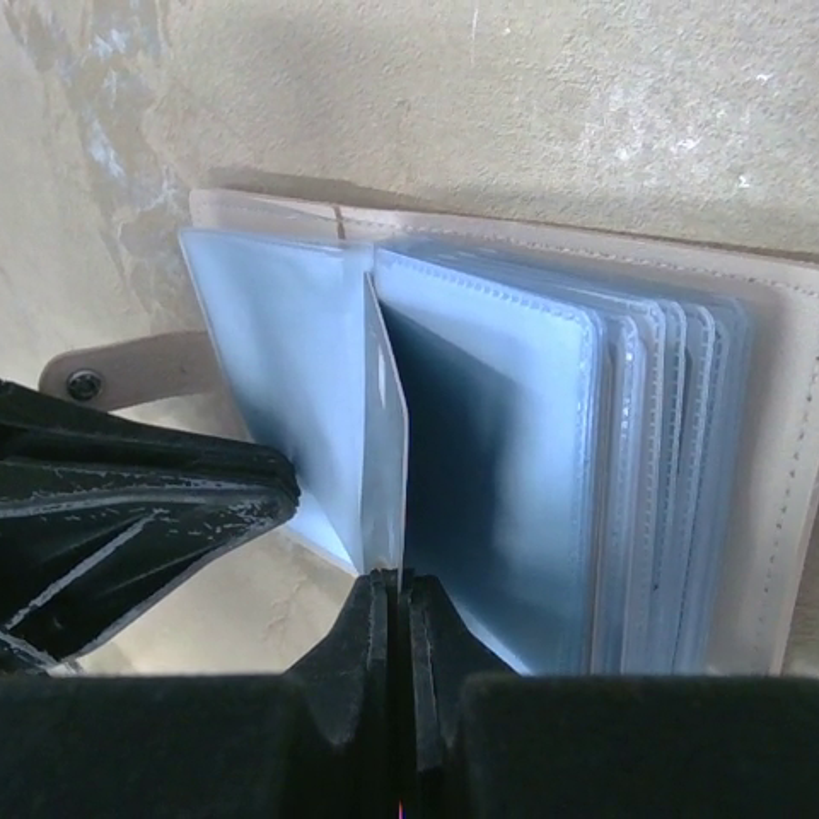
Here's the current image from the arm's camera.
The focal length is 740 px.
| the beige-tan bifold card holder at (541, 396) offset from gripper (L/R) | Right 0.8 in. |
